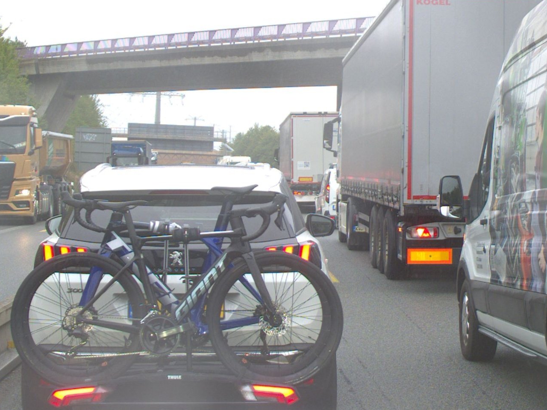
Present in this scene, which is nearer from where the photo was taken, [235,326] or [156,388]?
[156,388]

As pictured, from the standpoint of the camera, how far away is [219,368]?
7.17 m

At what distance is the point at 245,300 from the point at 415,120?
11.1 meters

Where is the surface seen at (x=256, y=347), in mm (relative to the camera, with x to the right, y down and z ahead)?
(-90, 738, 7662)

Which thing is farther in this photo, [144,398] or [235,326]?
[235,326]

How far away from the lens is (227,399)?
278 inches

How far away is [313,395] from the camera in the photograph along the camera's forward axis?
7.06 meters

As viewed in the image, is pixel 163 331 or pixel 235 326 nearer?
pixel 163 331

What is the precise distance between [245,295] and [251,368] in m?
0.55

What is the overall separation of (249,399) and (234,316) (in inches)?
28.0

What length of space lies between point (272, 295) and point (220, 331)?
0.32 meters

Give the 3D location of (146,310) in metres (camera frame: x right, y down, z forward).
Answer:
(-0.67, 0.56, 7.75)

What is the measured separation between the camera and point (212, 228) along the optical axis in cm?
731

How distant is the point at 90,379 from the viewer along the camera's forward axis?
23.8ft

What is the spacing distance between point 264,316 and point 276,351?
188 millimetres

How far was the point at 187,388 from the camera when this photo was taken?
23.4ft

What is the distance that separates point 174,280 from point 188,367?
51 centimetres

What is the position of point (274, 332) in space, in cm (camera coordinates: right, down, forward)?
(1, 63, 731)

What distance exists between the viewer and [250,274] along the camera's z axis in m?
7.21

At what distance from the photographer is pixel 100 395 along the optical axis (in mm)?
7132

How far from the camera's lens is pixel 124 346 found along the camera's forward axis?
7099 mm
